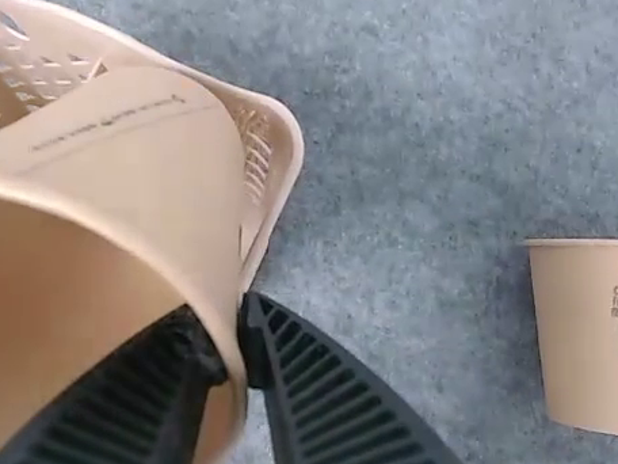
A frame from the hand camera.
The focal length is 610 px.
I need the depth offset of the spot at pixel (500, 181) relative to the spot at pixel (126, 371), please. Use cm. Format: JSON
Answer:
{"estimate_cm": 25}
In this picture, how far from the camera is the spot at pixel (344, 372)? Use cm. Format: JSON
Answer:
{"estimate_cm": 11}
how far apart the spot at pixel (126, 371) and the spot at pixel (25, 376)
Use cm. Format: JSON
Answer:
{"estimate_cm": 6}
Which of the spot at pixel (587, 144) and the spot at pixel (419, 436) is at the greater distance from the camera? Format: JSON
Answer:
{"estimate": "spot at pixel (587, 144)"}
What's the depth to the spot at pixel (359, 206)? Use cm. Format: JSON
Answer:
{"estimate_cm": 34}
